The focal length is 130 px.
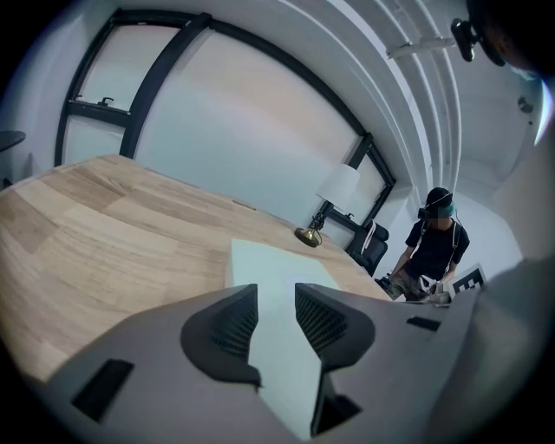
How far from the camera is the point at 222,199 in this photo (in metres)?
0.52

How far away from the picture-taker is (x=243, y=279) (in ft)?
0.53

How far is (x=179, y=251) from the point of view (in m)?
0.20

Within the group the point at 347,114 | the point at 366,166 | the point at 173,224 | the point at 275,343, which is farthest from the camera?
the point at 366,166

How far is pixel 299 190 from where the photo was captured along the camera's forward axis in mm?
1084

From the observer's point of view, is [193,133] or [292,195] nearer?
[193,133]

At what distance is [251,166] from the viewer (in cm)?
87.2

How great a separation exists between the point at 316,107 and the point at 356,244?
141.4 cm

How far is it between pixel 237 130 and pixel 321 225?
2.555 ft

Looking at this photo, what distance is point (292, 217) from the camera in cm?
119.5

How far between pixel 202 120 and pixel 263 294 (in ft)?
3.21

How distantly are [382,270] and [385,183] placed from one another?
3.794ft

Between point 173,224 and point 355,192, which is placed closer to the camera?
point 173,224

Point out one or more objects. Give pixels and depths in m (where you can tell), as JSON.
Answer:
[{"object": "folder", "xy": [278, 265], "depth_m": 0.229}, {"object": "person", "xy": [434, 248]}]

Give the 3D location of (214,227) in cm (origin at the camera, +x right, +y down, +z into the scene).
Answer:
(-16.6, 1.3, 32.4)

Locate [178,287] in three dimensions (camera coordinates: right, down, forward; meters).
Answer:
(-0.141, 0.092, 0.148)

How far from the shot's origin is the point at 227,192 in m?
0.91

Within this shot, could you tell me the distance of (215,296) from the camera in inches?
2.88
